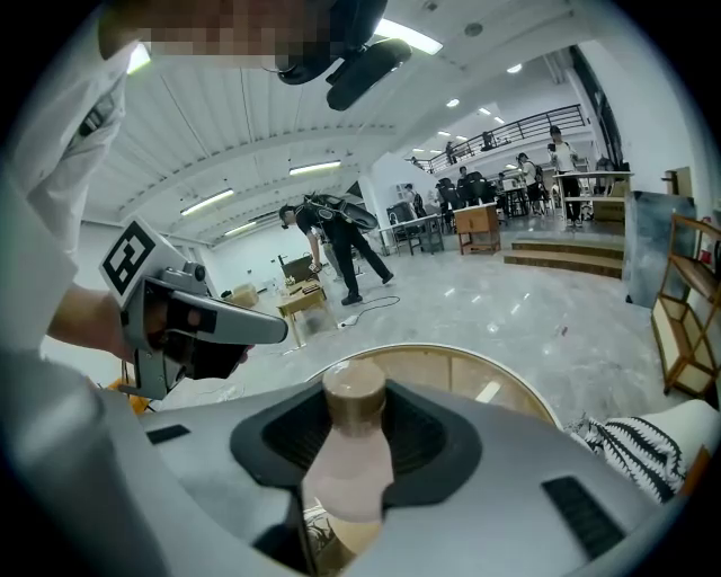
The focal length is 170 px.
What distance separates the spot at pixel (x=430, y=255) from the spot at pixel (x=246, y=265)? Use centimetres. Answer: Around 527.6 centimetres.
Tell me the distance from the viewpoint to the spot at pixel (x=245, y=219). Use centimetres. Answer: Roughly 445.1 centimetres.
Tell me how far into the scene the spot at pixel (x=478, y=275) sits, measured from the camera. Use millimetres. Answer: Close to 1739 millimetres.
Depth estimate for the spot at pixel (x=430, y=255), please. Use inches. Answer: 129.5 inches.
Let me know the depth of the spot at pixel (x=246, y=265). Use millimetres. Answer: 4774 millimetres, roughly.
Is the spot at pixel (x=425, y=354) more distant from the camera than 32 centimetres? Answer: yes
